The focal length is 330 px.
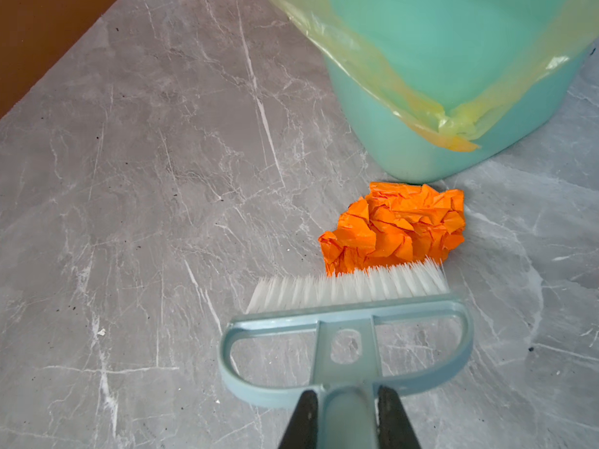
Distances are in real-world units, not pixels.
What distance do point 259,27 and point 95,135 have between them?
25.4cm

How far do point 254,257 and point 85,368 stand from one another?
0.169 metres

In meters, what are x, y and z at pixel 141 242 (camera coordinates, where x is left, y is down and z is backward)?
(0.156, 0.017, -0.362)

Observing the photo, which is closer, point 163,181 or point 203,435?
point 203,435

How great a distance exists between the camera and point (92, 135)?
0.472 meters

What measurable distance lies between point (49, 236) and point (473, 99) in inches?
17.62

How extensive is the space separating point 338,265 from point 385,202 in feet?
0.211

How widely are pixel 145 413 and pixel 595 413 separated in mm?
318

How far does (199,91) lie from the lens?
442 millimetres

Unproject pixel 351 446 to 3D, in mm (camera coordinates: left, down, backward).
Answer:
(-12, 45, -70)

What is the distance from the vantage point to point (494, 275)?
0.230 metres

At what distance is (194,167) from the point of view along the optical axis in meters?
0.384

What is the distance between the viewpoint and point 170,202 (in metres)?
0.373

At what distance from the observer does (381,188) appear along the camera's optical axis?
27.6cm

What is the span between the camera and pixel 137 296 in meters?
0.334

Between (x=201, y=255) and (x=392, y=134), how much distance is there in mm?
207

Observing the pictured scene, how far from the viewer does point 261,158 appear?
1.175 ft

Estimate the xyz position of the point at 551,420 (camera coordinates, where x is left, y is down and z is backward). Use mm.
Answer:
(-157, 115, -185)

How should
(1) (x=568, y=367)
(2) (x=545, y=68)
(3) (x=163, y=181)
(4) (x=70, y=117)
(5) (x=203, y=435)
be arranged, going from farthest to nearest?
(4) (x=70, y=117)
(3) (x=163, y=181)
(5) (x=203, y=435)
(1) (x=568, y=367)
(2) (x=545, y=68)

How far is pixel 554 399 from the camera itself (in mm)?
188

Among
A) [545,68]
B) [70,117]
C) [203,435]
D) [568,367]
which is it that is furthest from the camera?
[70,117]

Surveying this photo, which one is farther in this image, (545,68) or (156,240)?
(156,240)

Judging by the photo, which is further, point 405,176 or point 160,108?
point 160,108
